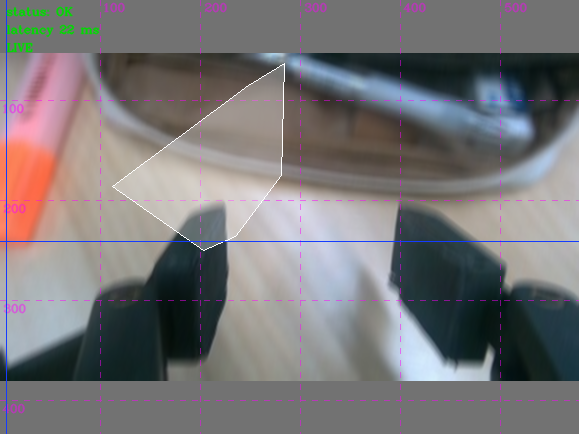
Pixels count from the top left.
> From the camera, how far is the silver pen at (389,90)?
13.6 centimeters
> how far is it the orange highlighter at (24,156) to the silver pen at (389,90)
15.1 centimeters
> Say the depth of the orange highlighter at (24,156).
13.6 centimeters
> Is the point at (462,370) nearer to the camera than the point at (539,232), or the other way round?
the point at (462,370)
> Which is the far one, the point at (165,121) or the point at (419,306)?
the point at (165,121)
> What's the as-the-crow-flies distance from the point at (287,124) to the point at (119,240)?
8.5 centimeters
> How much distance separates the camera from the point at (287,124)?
15.1 centimeters
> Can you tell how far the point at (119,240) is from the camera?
13.4 centimeters
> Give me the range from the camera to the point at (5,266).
13.0 centimeters
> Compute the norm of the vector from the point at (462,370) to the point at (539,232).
6.4 centimeters
